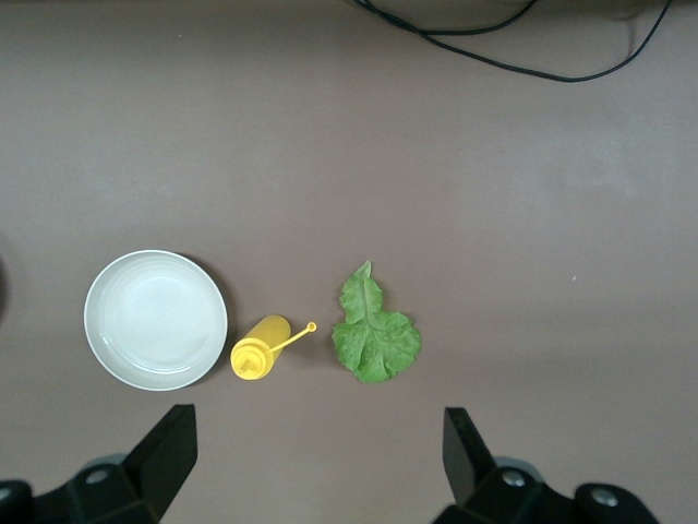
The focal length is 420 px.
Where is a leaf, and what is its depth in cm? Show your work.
Pixel: (376, 341)
Endpoints: (341, 291), (398, 372)
Span in pixels = sqrt((398 - 341)**2 + (372 - 291)**2) = 99 px
True span ~ 14.3 cm
Distance = focal length * true span / span in pixels = 420 * 14.3 / 99 = 60.7 cm
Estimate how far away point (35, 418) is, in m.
0.62
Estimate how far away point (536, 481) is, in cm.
10.4
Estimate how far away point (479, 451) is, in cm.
11.8
